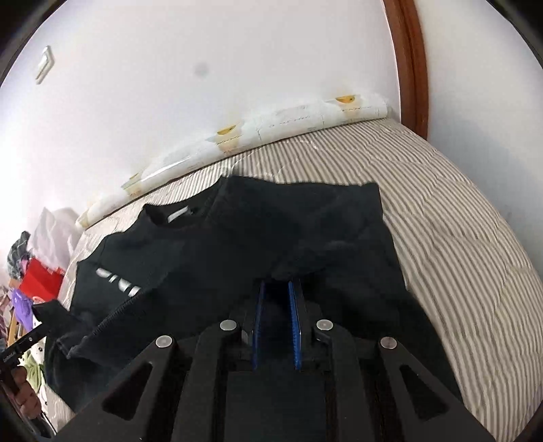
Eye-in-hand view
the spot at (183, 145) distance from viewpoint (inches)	14
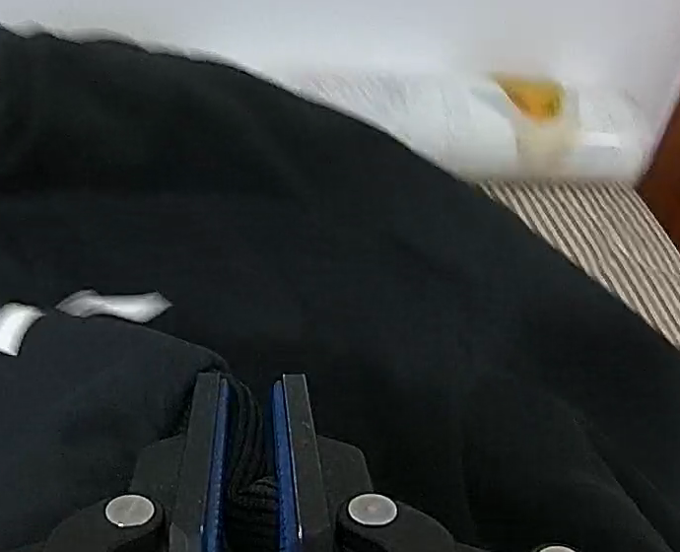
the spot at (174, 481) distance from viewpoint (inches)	3
